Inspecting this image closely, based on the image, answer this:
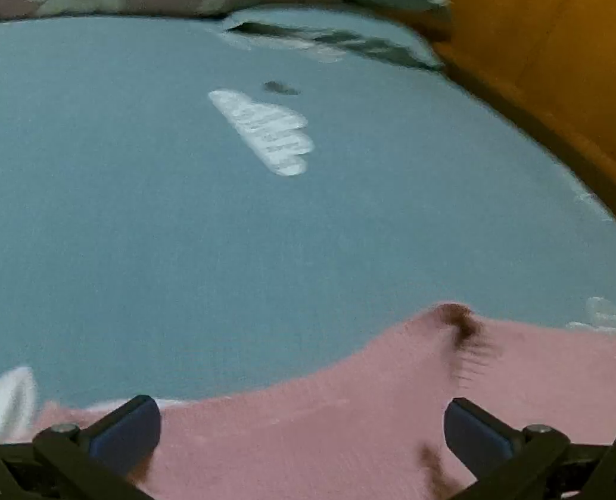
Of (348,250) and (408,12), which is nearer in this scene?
(348,250)

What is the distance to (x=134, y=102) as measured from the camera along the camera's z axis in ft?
1.01

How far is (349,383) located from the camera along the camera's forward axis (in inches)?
6.84

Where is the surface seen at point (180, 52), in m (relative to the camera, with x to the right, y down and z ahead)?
(-0.134, -0.214, 0.431)

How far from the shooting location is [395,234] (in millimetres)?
278

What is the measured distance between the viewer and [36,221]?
186mm

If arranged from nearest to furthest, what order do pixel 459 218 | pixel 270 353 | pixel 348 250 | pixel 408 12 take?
pixel 270 353 < pixel 348 250 < pixel 459 218 < pixel 408 12

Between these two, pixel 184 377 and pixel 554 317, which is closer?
pixel 184 377

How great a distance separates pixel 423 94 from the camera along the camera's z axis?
60.7cm

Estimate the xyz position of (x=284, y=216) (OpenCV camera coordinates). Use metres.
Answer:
(-0.013, -0.019, 0.251)

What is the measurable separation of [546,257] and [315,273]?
0.24 m

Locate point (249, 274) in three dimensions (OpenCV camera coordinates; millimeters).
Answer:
(-27, 11, 207)

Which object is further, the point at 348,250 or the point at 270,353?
the point at 348,250

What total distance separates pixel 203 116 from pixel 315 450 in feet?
0.85

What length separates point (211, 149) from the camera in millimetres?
285

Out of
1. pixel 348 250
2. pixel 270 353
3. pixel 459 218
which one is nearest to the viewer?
pixel 270 353

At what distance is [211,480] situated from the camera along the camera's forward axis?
0.400ft

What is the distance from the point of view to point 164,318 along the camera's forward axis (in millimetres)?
171

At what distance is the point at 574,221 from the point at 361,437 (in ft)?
1.41

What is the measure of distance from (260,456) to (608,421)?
20.8cm

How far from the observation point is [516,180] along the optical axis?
0.47 m

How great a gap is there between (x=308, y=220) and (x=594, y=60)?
2.025ft

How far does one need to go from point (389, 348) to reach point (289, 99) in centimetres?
28.6
